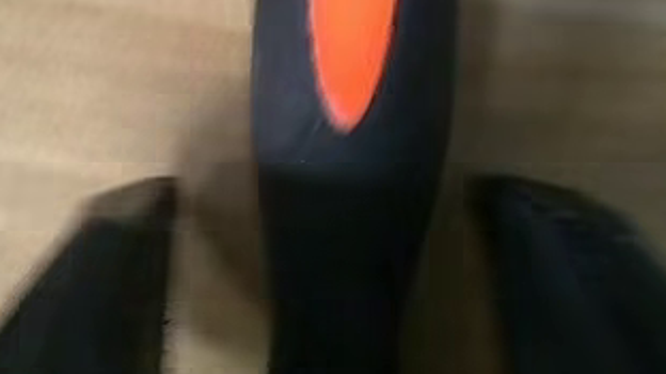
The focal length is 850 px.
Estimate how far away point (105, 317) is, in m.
0.079
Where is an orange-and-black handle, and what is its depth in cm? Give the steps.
Position in the image: (353, 107)
Edge pixels: (252, 116), (446, 123)
Span in pixels = √((446 - 252)² + (123 - 116)²) = 194 px
Real span ≈ 2.3 cm
Distance = focal length · real span / span in pixels = 850 · 2.3 / 194 = 10.1 cm
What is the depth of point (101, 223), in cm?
9.6
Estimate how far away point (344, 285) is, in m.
0.097
